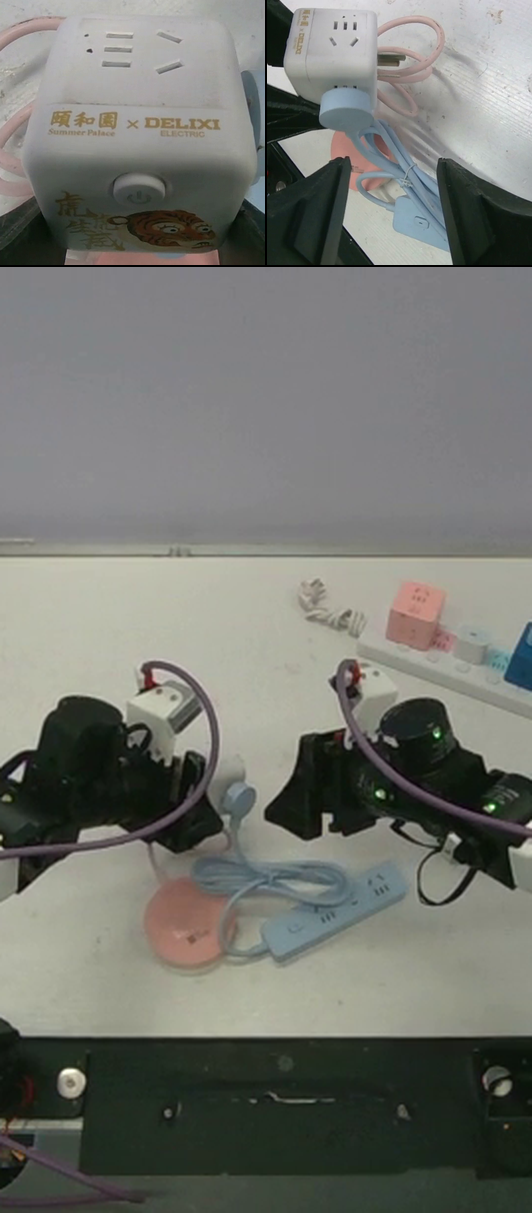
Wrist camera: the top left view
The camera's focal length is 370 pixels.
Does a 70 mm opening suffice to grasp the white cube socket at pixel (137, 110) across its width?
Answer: yes
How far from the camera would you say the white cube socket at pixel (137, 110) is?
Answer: approx. 3.4 in
